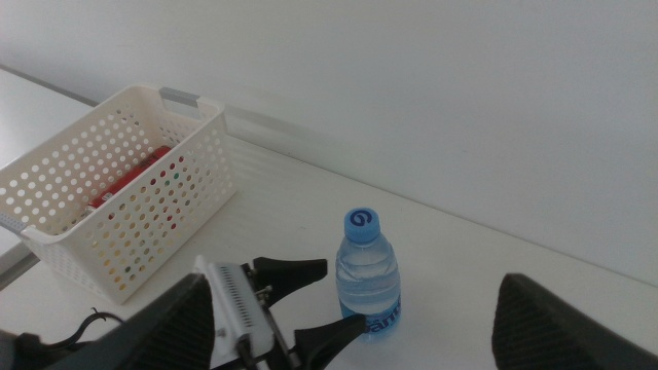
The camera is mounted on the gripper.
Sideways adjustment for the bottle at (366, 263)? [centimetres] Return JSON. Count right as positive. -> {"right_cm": 2.8}
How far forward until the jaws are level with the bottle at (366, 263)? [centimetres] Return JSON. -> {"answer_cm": 26.6}
